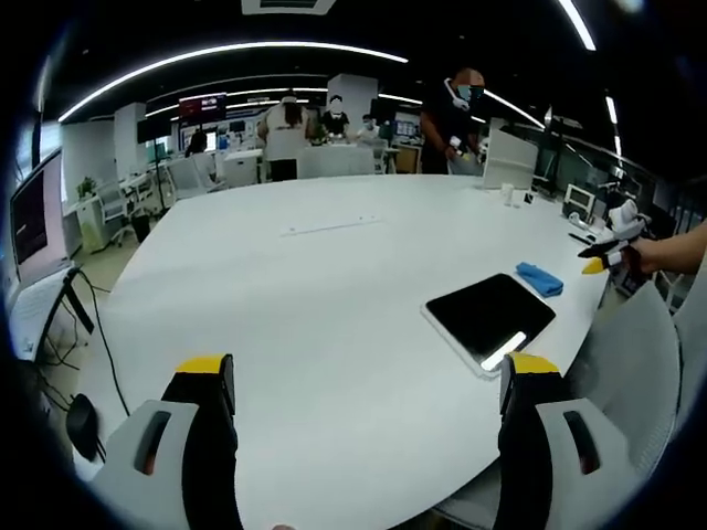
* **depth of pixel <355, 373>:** 26.3 centimeters
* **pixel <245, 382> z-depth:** 23.5 centimeters
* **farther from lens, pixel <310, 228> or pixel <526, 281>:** pixel <310, 228>
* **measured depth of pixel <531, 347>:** 28.1 centimeters
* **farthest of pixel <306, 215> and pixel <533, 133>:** pixel <533, 133>
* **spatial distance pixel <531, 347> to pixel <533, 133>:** 559.7 centimeters
